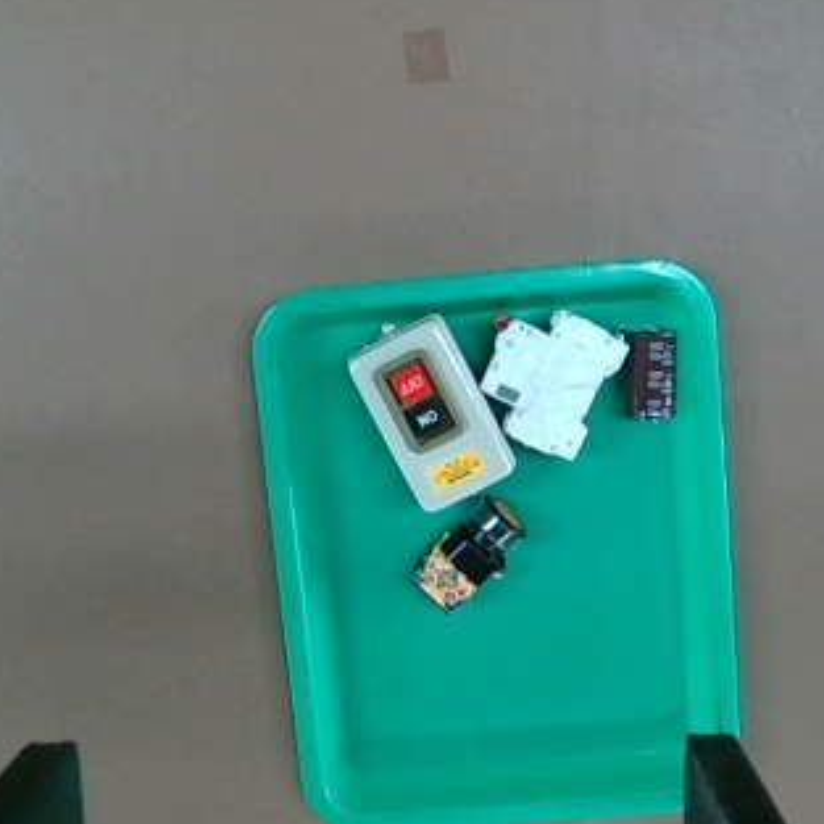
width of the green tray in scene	26.5 centimeters.
